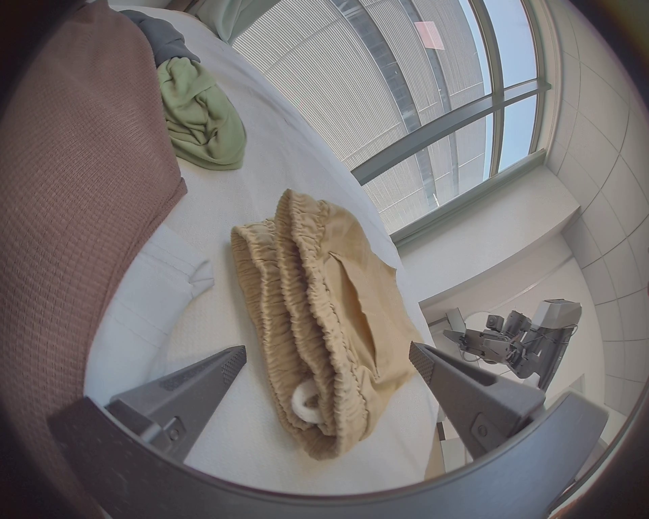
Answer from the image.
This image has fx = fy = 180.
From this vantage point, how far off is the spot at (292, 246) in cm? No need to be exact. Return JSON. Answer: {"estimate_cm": 10}
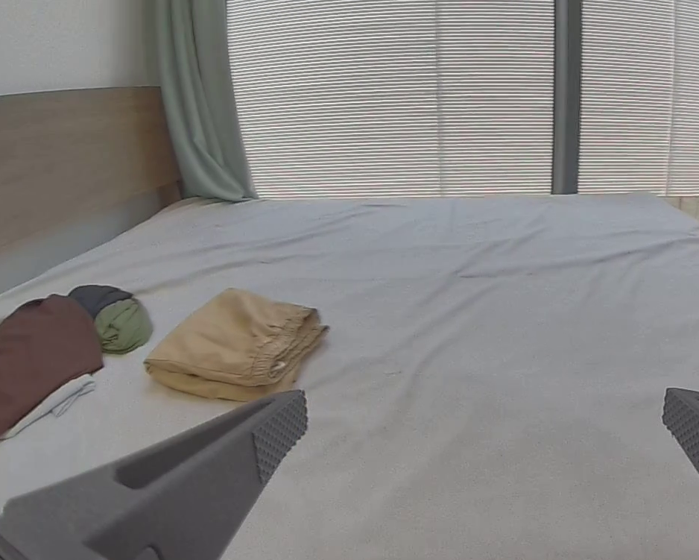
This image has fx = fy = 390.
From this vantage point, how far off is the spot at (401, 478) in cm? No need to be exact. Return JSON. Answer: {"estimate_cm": 40}
